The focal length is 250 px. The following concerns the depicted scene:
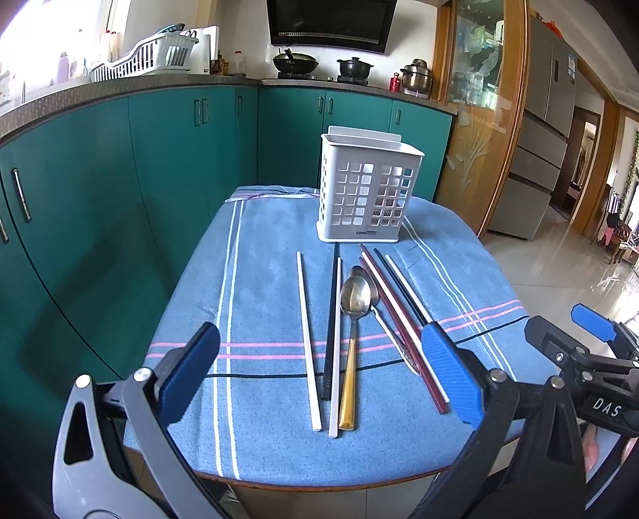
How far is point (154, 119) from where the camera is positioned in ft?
1.62

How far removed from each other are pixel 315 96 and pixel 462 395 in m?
1.59

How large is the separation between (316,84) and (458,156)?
0.99 metres

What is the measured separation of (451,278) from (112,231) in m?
0.71

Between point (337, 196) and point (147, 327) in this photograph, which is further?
point (147, 327)

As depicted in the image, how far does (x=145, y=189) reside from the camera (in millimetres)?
536

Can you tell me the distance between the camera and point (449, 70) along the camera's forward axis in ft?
4.21

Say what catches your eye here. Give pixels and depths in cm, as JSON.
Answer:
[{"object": "white slotted utensil holder", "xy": [368, 191], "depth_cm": 34.3}, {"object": "chopsticks", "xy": [307, 346], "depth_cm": 23.7}, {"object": "blue striped cloth", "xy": [260, 279], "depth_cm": 31.1}]

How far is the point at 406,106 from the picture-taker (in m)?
1.28

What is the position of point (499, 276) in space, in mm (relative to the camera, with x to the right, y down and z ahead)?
(327, 42, 358)

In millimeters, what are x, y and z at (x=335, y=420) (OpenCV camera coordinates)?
(13, 143, 176)

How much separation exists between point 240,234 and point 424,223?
35.0cm

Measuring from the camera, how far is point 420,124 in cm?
133.6

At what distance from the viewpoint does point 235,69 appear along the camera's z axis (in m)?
1.26

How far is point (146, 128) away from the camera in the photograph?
0.47 metres

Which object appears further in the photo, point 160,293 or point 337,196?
point 160,293

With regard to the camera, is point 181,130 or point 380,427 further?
point 181,130

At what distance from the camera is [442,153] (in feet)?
4.73
